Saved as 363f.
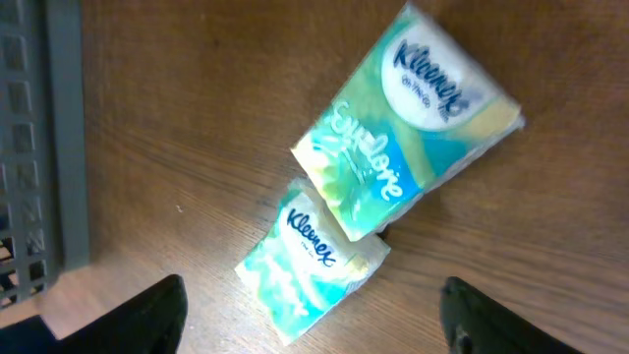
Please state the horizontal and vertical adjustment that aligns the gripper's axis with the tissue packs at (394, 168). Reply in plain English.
1.1 inches to the right and 1.0 inches up in the tool frame.

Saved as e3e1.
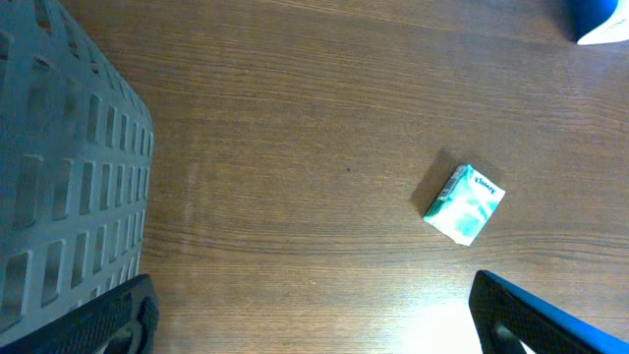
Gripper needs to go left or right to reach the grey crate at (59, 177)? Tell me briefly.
Left for the grey crate at (59, 177).

